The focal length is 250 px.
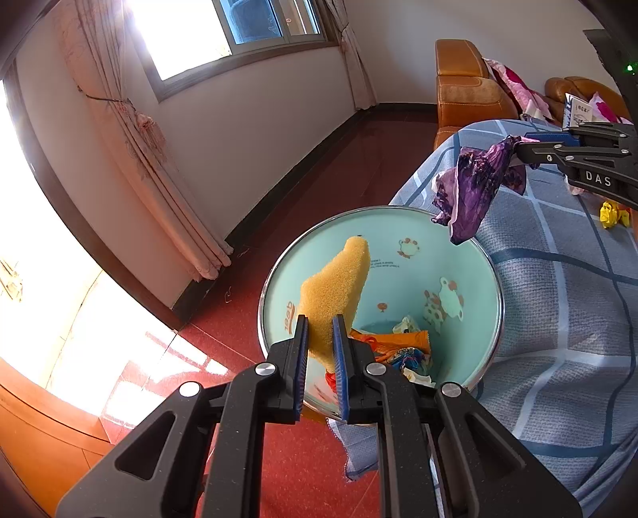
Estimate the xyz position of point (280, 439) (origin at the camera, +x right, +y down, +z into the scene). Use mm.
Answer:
(-121, 551, 613)

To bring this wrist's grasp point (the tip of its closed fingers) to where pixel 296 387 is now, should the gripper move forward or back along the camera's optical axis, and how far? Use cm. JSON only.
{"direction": "back", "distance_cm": 5.3}

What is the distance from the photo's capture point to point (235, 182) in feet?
3.853

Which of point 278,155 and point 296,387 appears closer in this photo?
point 296,387

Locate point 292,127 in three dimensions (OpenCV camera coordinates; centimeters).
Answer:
(-18.2, -89.3, 145.2)

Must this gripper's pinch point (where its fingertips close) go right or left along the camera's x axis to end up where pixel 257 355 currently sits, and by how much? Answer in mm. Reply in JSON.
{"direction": "left", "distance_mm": 231}

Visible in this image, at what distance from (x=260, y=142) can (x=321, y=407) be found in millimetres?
1395

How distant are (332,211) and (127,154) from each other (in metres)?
1.039

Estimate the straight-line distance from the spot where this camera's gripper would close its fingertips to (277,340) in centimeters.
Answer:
9.6

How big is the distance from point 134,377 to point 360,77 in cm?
291.2

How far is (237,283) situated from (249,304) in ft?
0.519

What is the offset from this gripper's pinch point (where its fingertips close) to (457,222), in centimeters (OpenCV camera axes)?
(9.3, -6.2, 1.5)

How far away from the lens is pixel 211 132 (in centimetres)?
96.3

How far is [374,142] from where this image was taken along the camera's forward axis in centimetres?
183.4

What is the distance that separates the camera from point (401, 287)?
0.344 meters

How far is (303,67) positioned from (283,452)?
2.137 meters

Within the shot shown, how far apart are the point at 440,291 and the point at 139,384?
132.5cm

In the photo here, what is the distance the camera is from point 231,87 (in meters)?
0.965

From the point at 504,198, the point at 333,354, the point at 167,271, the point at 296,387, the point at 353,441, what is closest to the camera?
the point at 296,387

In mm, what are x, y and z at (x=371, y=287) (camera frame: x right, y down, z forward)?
(77, 38, 359)

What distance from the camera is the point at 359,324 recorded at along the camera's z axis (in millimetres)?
405

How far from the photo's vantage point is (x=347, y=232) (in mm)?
291

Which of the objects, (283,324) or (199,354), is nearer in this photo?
(283,324)

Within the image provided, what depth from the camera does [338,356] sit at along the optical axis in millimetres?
93

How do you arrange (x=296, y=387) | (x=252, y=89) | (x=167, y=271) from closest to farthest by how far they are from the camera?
(x=296, y=387), (x=167, y=271), (x=252, y=89)

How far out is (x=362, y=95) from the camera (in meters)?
2.027
